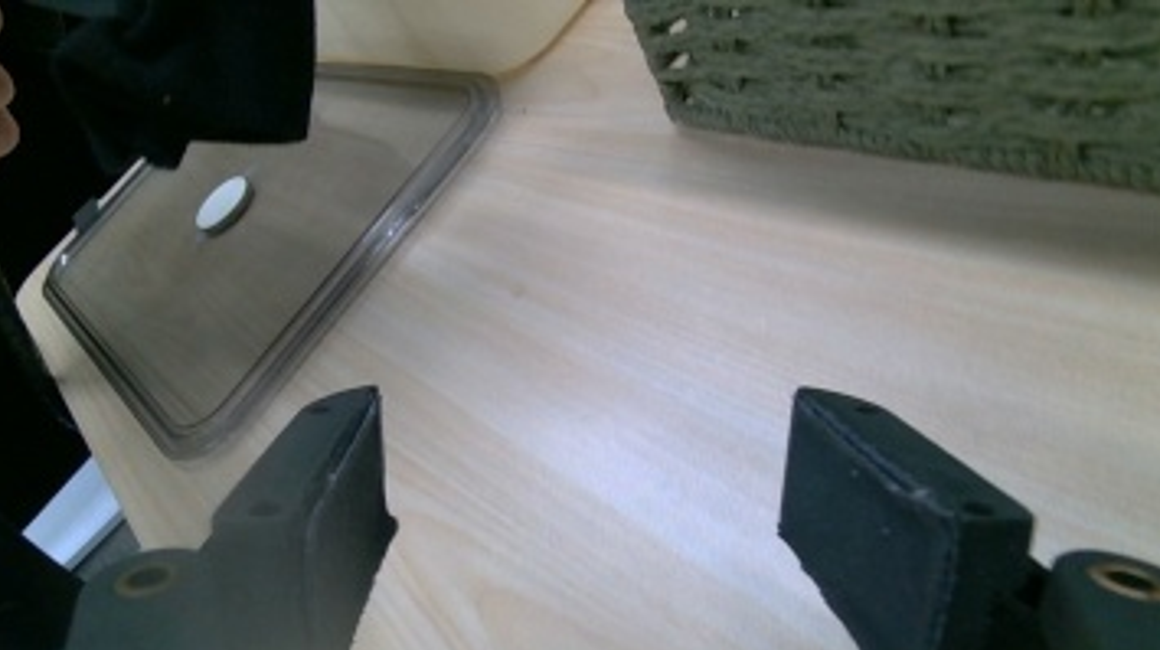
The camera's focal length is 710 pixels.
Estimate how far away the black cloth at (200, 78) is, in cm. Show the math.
True size ≈ 7.0 cm
Edge pixels: (65, 93), (312, 67)
Size in the image = √((312 - 65)² + (93 - 67)²) = 248 px
Depth = focal length × true size / size in the image = 710 × 7.0 / 248 = 20.0 cm
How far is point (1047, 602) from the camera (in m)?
0.063
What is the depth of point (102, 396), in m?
0.331
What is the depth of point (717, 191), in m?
0.212
